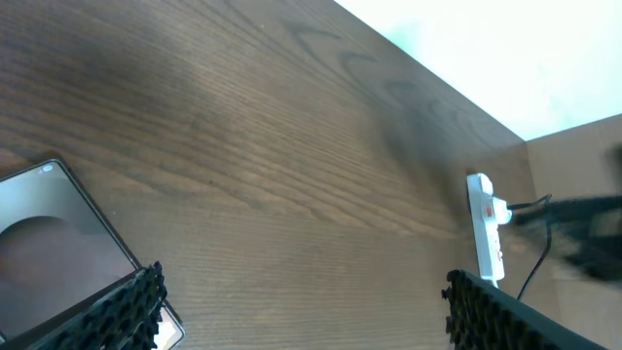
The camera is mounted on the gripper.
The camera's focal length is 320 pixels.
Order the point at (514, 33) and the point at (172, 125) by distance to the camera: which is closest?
The point at (172, 125).
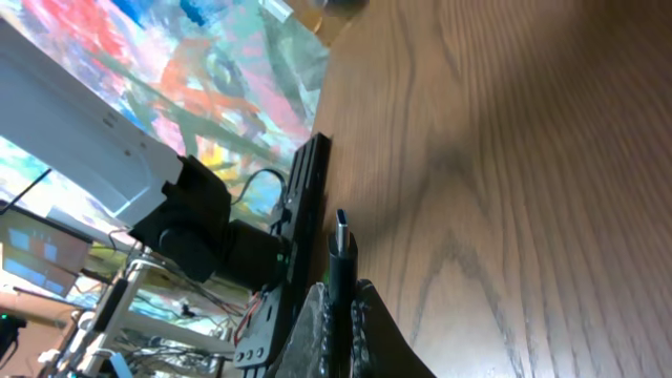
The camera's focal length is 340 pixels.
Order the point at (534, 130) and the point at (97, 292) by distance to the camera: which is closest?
The point at (534, 130).
